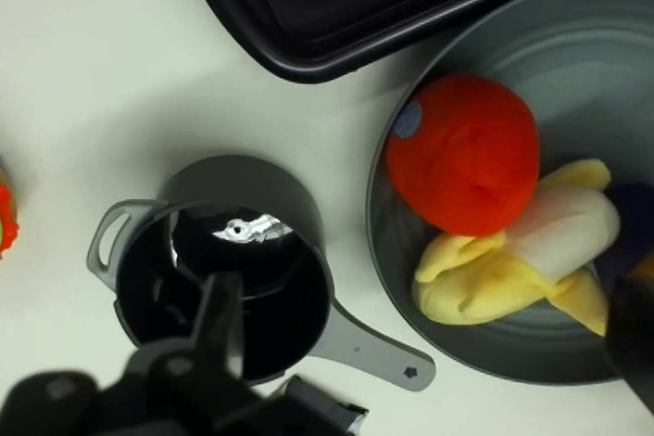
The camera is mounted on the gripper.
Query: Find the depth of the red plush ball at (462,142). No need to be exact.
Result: 32 cm
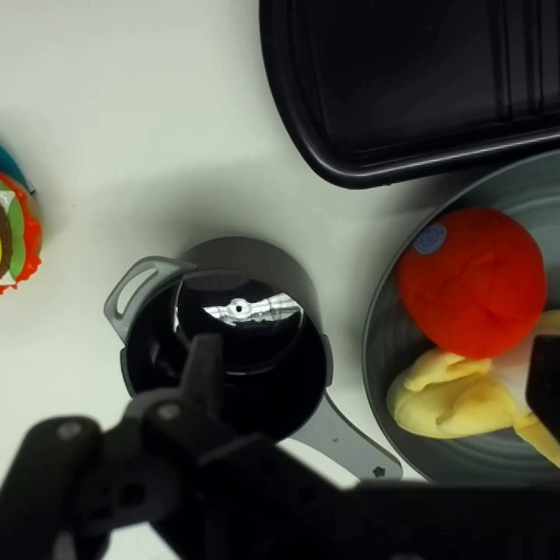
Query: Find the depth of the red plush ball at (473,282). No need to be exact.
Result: 29 cm
